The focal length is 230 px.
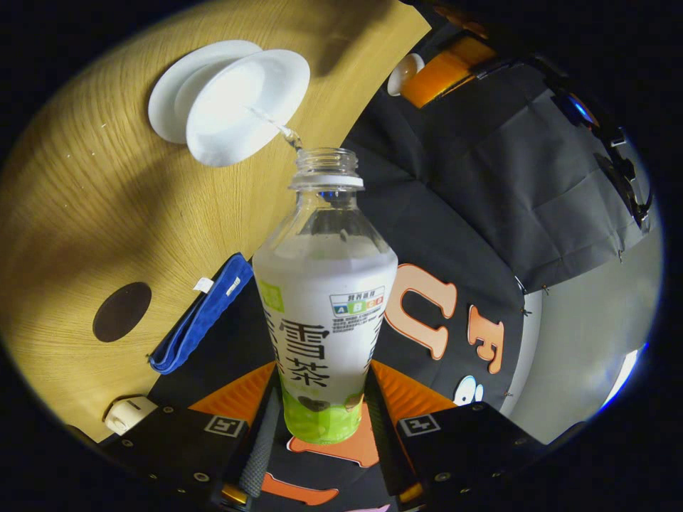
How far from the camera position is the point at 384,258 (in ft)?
0.261

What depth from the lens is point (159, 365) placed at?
0.816 feet

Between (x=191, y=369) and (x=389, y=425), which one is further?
(x=191, y=369)

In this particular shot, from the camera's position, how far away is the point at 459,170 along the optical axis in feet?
2.477

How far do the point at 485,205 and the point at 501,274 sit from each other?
0.424 m

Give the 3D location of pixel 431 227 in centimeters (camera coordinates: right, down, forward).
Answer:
(33.7, -11.9, 80.4)

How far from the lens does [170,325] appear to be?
0.291 m

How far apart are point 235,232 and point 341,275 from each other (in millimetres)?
333

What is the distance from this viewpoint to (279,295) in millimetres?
76

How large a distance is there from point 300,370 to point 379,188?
76.8 cm

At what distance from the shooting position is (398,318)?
616mm

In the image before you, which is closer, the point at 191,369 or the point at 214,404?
the point at 214,404

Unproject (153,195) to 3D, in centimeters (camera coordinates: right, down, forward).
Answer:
(-14.2, -5.5, 12.6)

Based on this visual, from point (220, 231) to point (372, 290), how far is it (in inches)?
11.24

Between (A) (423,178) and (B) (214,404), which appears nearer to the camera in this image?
(B) (214,404)

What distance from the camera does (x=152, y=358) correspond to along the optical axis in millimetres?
247

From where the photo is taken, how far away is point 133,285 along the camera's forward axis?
0.150 meters

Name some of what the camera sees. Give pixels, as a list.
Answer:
- teacup (248, 104)
- clear water bottle (324, 299)
